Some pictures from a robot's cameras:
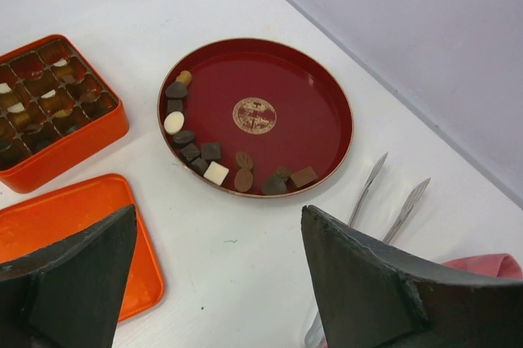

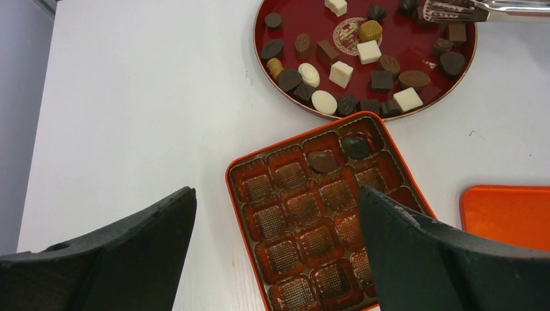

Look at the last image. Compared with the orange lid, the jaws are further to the left in the image.
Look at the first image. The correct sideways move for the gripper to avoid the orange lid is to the right.
